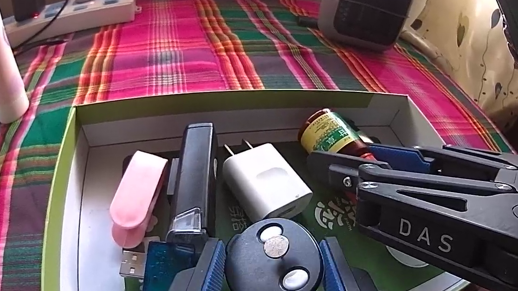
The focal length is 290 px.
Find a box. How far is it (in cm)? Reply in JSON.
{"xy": [223, 97], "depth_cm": 16.6}
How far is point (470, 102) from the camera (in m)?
0.338
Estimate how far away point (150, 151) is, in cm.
16.8
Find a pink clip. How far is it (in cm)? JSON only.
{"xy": [138, 197], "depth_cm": 12.2}
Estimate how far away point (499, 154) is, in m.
0.131
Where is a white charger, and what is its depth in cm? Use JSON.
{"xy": [265, 180], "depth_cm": 14.6}
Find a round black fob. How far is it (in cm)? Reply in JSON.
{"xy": [274, 272], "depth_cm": 10.8}
